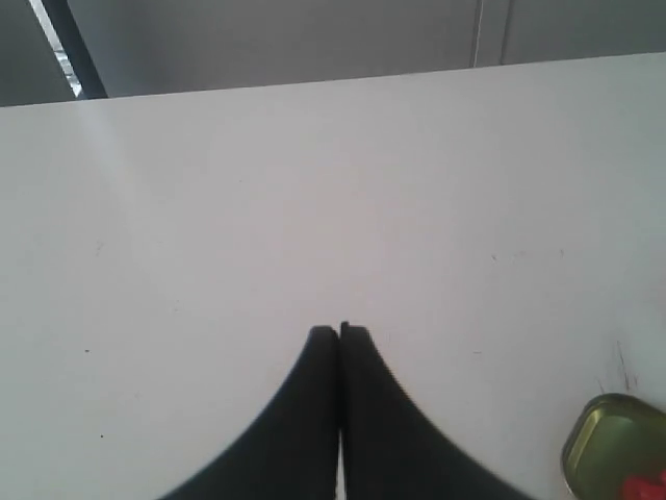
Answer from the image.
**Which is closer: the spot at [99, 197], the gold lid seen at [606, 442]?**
The nearer one is the gold lid seen at [606, 442].

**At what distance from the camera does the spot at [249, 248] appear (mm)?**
About 463 millimeters.

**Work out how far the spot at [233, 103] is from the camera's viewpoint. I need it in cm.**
It's about 66.6 centimeters away.

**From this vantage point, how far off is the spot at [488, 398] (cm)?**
Maybe 34.3 centimeters.

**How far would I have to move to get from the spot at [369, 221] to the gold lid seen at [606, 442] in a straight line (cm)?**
roughly 25.1 centimeters

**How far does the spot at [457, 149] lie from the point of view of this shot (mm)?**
That's 558 millimeters.

